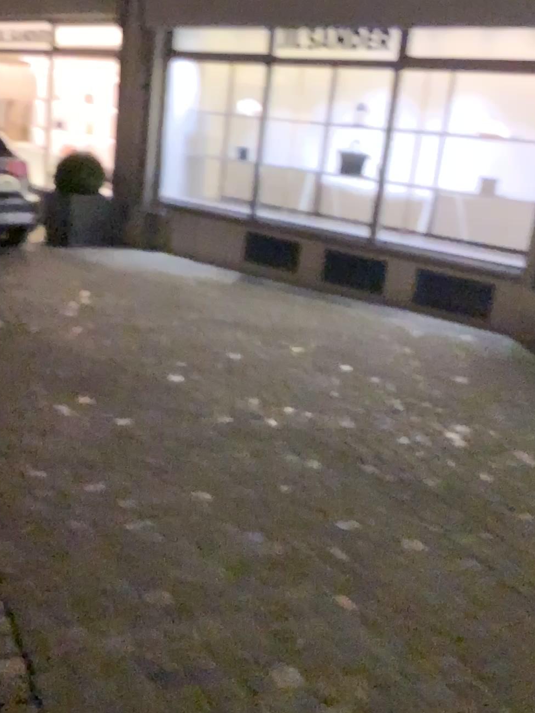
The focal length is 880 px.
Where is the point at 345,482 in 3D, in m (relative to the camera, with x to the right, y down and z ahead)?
(0.33, 0.54, 3.76)

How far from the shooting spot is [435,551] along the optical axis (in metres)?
3.16

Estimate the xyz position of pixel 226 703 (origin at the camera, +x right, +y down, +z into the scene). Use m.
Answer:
(-0.10, 0.87, 2.20)

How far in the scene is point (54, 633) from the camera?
2430 mm

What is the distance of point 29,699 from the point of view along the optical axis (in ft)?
7.04

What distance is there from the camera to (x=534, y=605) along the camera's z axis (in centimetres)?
282

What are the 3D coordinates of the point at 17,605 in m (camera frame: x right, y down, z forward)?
(-0.73, 0.73, 2.56)

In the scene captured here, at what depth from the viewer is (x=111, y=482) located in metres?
3.55

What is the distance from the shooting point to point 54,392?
4.63 m

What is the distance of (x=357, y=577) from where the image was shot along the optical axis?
2927 mm

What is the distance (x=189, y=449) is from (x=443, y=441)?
4.27 ft

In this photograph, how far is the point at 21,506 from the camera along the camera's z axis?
128 inches

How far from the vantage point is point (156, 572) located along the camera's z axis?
2.83m
